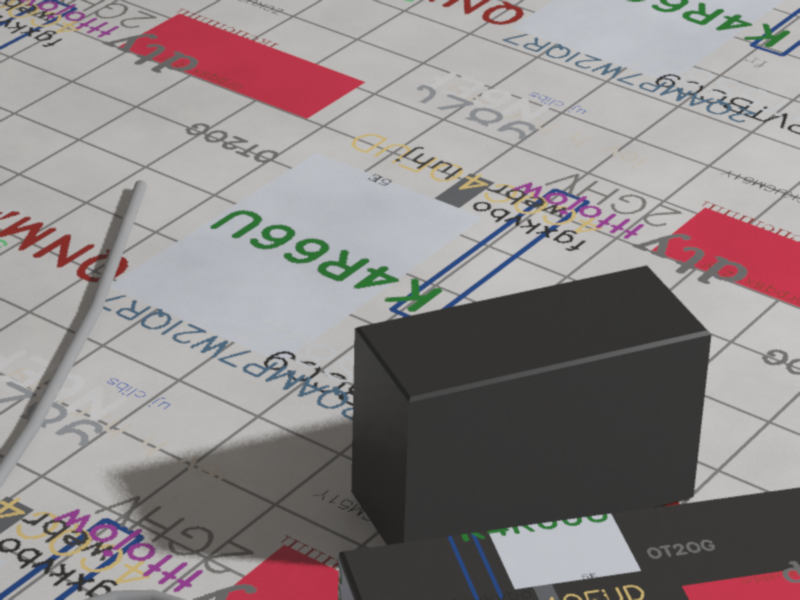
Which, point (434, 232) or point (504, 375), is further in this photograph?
point (434, 232)

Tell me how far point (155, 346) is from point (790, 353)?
214 millimetres

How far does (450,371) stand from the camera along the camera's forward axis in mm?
751

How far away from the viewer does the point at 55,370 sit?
2.787 ft

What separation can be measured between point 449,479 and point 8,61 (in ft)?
1.172

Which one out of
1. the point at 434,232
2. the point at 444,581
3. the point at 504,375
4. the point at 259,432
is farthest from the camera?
the point at 434,232

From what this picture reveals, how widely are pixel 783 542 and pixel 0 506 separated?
1.136 feet

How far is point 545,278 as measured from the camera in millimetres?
912

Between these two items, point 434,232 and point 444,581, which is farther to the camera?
point 434,232

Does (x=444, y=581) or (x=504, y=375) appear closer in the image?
(x=444, y=581)

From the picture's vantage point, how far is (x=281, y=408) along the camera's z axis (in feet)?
2.763

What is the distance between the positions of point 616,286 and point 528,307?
3.0 cm

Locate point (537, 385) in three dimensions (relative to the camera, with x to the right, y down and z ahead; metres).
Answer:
(0.040, 0.025, 0.756)

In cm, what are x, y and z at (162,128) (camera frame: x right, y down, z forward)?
(-9.1, -6.6, 99.5)

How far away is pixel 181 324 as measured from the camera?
88.2 cm

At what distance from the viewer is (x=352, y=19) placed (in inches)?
42.39

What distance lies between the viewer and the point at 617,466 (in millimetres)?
786

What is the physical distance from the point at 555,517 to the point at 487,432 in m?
0.045

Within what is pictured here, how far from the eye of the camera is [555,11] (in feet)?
3.569

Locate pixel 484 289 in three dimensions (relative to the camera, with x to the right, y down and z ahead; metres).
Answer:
(0.030, -0.004, 0.905)

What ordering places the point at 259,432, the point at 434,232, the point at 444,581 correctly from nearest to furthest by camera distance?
the point at 444,581, the point at 259,432, the point at 434,232

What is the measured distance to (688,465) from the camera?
0.798 m

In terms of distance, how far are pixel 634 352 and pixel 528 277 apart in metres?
0.152
